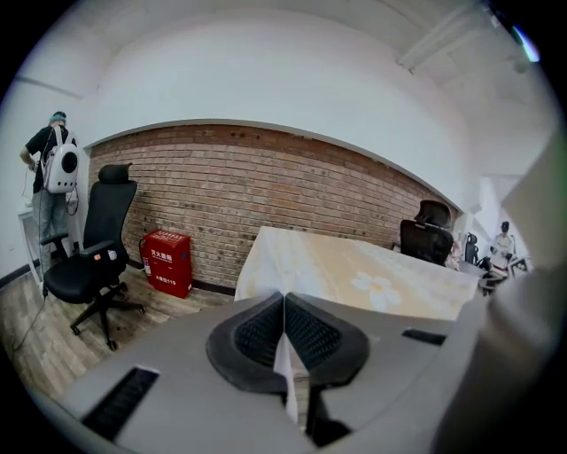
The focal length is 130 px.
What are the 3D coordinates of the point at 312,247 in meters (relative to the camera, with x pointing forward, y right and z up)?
(0.680, 0.140, -0.104)

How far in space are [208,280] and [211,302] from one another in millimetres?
231

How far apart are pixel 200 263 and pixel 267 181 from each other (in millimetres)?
1010

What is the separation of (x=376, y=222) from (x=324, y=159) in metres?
0.791

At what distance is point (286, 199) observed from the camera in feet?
3.499

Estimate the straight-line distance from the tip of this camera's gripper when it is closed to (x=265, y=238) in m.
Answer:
0.612

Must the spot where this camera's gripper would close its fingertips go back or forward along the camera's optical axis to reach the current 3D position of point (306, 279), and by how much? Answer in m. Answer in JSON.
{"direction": "forward", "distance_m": 0.283}

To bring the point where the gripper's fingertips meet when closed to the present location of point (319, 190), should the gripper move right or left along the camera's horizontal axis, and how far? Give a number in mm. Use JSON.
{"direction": "right", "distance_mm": 275}

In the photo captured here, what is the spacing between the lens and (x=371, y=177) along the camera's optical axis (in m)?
1.072

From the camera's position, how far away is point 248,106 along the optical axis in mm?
745

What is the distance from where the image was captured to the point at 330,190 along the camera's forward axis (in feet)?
3.523

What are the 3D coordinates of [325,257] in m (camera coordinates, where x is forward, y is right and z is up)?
(0.586, 0.183, -0.136)

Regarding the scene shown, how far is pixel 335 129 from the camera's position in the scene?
2.718 feet

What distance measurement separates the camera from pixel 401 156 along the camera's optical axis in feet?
2.971

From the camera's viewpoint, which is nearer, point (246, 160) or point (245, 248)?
point (246, 160)

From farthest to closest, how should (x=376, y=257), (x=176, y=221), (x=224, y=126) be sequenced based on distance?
1. (x=176, y=221)
2. (x=224, y=126)
3. (x=376, y=257)

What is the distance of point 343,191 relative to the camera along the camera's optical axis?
108.5 centimetres

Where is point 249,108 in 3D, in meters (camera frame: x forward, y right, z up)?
(0.750, -0.258, 0.856)

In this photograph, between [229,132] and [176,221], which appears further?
[176,221]

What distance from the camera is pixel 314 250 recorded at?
2.143 feet

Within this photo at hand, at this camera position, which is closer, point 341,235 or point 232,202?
point 232,202

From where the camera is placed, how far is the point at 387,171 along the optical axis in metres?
1.068

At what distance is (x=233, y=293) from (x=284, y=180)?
3.961 feet

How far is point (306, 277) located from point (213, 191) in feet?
3.312

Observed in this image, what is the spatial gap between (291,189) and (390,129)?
3.482 feet

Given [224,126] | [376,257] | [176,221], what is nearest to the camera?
[376,257]

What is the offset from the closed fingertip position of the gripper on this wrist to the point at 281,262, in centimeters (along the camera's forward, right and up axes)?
(36.4, -2.3, -7.4)
